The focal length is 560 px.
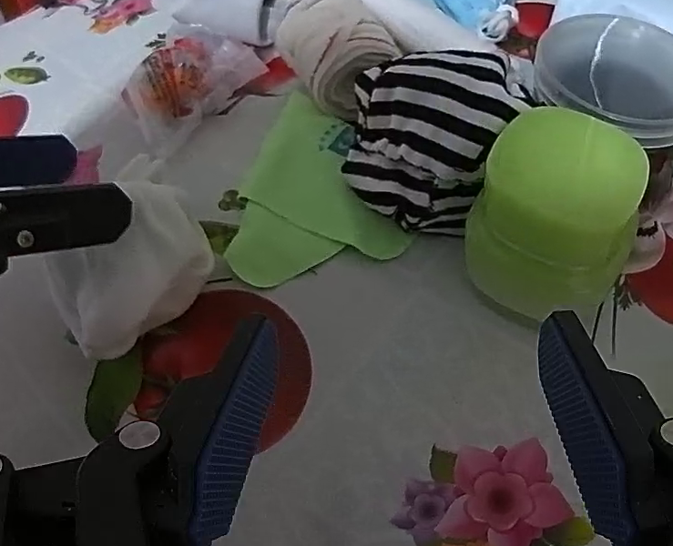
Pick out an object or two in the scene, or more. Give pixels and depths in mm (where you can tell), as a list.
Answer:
- green lidded jar (553, 217): 143 mm
- clear tub (626, 80)

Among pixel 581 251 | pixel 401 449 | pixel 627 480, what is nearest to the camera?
pixel 627 480

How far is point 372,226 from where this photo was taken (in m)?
0.22

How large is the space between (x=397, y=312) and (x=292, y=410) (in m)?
0.05

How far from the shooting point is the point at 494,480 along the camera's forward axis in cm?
16.3

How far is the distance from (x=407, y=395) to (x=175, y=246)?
0.301 ft

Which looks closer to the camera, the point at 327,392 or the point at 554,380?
the point at 554,380

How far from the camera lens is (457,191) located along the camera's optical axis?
0.19 m

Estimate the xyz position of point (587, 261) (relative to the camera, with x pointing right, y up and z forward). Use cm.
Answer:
(7.1, 0.2, 14.7)

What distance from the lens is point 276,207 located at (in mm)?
227

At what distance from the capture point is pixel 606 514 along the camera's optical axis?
74 mm

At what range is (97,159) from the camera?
270mm

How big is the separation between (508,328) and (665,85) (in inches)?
4.16

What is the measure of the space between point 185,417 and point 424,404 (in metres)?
0.11

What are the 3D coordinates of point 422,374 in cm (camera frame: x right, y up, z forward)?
(2.8, -3.5, 18.7)

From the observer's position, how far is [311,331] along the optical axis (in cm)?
20.2

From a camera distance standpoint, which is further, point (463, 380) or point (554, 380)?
point (463, 380)

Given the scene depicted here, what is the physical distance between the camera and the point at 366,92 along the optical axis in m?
0.21
